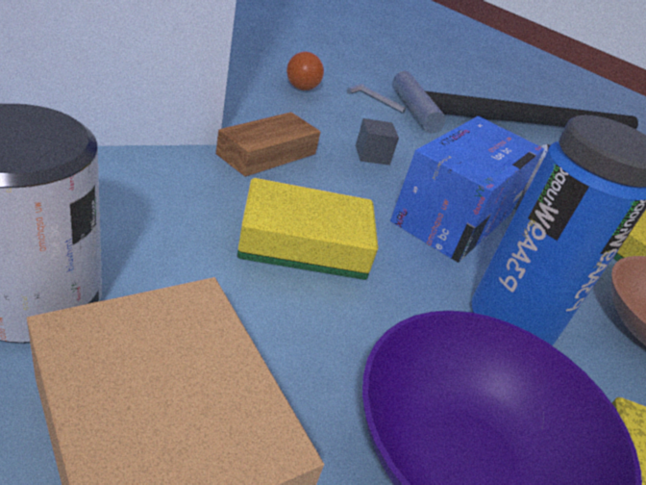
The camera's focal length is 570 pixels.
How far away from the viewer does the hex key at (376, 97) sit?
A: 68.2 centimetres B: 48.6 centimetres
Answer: A
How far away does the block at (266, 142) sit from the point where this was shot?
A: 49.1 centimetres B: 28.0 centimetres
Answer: A
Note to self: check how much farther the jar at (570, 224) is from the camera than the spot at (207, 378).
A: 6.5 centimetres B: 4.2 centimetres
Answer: A
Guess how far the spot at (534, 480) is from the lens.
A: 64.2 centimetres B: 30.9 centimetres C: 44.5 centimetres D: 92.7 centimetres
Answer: B
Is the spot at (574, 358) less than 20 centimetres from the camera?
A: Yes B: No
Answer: B
